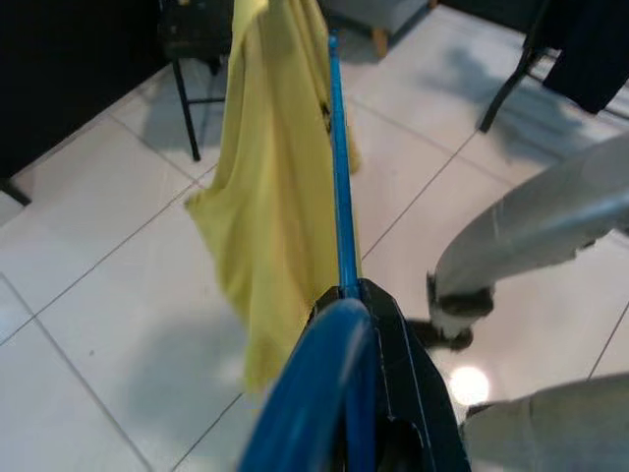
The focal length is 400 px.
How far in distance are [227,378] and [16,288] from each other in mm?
604

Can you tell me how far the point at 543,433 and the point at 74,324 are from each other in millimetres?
968

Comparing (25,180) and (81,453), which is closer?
(81,453)

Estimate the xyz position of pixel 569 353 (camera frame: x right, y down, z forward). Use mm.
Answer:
(548, 256, 846)

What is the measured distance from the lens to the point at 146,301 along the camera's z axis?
949 mm

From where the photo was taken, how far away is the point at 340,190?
0.125m

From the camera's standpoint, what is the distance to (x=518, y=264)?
0.465 m

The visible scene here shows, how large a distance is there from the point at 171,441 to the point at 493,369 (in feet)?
2.262

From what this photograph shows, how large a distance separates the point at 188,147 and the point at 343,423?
119.1 cm

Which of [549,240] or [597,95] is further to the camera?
[597,95]

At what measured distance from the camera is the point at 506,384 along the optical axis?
2.699ft

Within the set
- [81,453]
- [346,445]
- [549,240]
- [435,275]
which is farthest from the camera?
[81,453]

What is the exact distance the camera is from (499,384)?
82.4 centimetres

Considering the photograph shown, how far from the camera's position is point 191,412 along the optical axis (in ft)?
2.737

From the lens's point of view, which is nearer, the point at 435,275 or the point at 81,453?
the point at 435,275

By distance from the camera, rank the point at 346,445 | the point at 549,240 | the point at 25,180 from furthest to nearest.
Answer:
the point at 25,180 > the point at 549,240 > the point at 346,445

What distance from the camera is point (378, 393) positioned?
68 mm

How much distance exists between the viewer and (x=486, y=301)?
55.3 cm

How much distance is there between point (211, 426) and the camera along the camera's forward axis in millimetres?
821

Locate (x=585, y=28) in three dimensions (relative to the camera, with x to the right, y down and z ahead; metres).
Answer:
(0.597, -0.455, 0.870)

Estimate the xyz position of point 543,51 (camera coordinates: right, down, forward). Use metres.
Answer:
(0.630, -0.503, 1.082)

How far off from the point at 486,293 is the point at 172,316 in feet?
2.274

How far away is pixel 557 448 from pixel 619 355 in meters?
0.646
